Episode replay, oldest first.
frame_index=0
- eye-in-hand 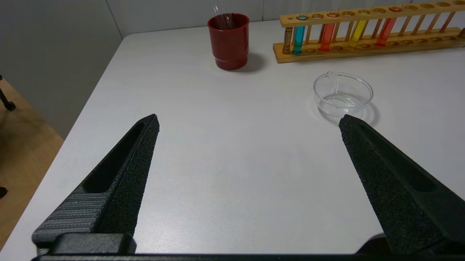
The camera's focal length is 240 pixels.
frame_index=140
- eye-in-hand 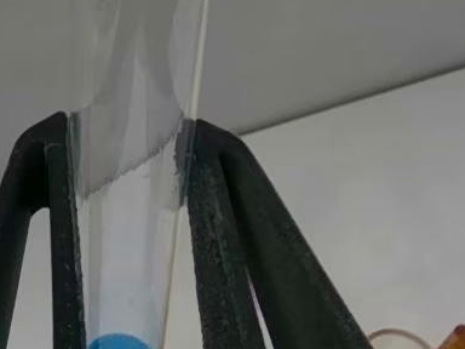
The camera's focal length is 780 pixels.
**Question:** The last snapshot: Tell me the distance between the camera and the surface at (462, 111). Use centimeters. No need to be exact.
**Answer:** Roughly 50 centimetres from the viewpoint.

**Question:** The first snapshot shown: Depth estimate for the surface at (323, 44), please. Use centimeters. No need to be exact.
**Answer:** Looks like 49 centimetres.

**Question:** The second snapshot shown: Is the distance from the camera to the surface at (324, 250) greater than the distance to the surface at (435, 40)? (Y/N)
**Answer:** N.

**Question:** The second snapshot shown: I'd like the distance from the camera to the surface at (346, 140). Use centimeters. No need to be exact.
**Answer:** 47 centimetres or so.

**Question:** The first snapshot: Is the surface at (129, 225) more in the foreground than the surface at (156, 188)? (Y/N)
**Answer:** Y.

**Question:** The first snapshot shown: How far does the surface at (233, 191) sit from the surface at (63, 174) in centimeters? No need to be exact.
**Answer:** roughly 26 centimetres

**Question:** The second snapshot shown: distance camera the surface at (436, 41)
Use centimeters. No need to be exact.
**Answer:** The camera is 49 centimetres from the surface at (436, 41).

